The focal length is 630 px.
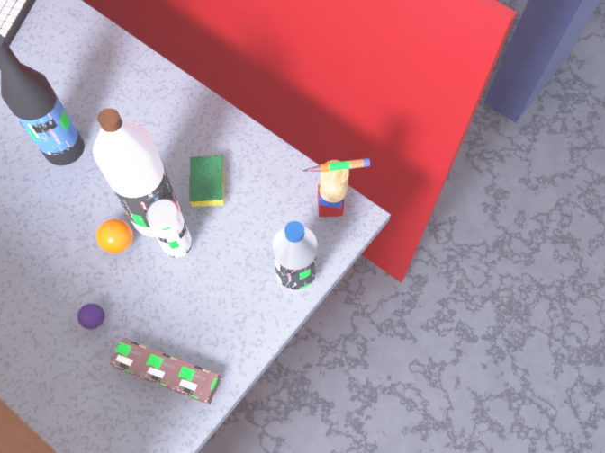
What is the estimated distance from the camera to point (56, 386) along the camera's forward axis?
3.388ft

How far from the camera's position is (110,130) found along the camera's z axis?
2.891ft

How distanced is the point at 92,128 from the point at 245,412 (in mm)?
995

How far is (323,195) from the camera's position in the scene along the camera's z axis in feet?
3.564

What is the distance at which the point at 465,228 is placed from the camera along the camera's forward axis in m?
2.106

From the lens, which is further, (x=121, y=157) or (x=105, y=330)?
(x=105, y=330)

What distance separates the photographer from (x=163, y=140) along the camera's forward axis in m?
1.226

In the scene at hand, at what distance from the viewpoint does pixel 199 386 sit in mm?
997

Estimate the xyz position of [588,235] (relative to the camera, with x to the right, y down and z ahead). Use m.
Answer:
(0.966, 0.029, 2.094)

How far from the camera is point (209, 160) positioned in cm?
117.7

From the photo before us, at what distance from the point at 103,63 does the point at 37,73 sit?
0.279 m

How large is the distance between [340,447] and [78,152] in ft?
3.698

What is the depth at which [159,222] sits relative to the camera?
1.006m

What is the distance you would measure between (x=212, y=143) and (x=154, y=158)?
0.274m

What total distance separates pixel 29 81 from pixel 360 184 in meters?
0.903

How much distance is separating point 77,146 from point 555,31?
1425 mm

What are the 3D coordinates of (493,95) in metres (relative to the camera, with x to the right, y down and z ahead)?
(0.690, -0.473, 2.249)

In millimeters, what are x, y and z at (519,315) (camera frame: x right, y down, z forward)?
(692, 282, 1980)

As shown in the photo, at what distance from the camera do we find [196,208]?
1166 mm
